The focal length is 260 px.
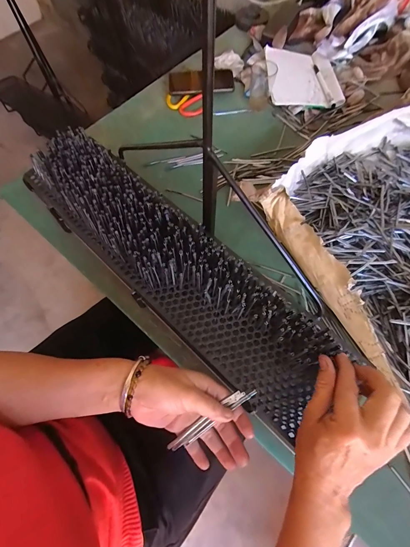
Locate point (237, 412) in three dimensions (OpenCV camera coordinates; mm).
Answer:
(38, 159, 303)

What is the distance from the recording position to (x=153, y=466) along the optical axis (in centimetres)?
40.3

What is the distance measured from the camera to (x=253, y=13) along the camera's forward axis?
763 millimetres

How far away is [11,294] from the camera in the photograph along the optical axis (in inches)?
44.73

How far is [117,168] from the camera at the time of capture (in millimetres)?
414

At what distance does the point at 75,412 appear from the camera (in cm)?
28.3

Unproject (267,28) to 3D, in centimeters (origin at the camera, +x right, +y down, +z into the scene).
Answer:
(16.6, -64.8, 69.6)

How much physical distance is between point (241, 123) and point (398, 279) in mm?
495

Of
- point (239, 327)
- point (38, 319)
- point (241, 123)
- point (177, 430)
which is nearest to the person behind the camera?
point (177, 430)

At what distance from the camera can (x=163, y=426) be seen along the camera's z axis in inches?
11.78

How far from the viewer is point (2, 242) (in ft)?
3.96

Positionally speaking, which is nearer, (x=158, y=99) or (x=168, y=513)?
(x=168, y=513)

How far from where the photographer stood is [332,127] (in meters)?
0.63

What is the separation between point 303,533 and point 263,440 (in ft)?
0.46

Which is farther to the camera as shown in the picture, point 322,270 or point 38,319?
point 38,319

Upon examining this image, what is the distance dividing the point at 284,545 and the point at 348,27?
1096 millimetres

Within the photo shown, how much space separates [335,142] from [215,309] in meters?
0.45

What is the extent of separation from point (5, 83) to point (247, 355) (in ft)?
5.39

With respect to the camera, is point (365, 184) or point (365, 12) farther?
point (365, 12)

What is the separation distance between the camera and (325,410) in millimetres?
259

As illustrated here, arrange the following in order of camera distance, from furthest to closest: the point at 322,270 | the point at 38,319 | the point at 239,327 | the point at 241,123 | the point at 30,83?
1. the point at 30,83
2. the point at 38,319
3. the point at 241,123
4. the point at 322,270
5. the point at 239,327

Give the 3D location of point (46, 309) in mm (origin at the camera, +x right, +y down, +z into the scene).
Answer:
(-672, 154, 1113)

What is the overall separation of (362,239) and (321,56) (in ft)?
1.90
